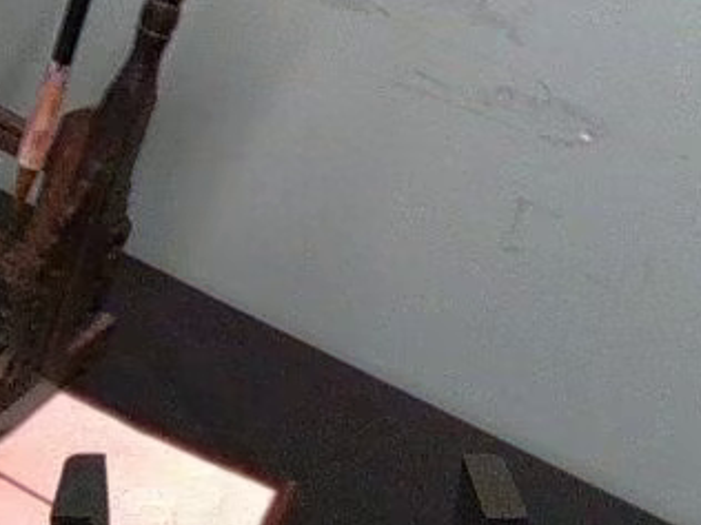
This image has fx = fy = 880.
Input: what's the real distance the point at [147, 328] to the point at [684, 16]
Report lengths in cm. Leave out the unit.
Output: 26.7
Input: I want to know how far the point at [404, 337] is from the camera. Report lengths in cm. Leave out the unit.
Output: 44.1
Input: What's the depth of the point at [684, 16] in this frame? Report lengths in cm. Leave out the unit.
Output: 36.6
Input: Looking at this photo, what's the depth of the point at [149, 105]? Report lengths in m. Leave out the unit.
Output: 0.275
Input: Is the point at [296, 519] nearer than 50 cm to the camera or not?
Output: yes
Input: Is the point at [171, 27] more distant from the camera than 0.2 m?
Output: yes
